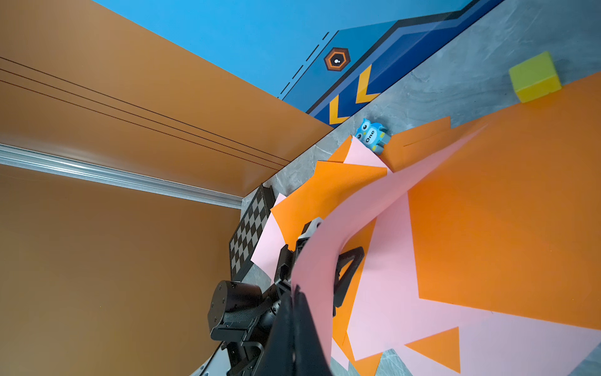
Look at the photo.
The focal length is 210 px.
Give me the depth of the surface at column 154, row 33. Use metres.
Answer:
0.332 m
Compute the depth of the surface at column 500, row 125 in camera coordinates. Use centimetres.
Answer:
26.2 cm
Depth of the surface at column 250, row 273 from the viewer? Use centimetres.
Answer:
73.1 cm
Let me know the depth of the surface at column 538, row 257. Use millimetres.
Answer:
218 mm
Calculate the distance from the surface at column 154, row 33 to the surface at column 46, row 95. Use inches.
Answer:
13.0 in
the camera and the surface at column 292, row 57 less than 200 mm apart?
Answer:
no
